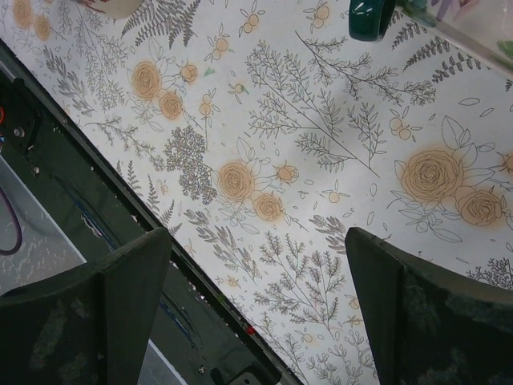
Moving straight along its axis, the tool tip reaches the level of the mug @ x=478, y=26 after 14 cm.
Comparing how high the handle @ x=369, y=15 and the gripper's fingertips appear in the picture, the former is higher.
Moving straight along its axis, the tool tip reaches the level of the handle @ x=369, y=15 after 8 cm.
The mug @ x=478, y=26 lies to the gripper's right.
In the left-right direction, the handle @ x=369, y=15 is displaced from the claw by 5 cm to the right.
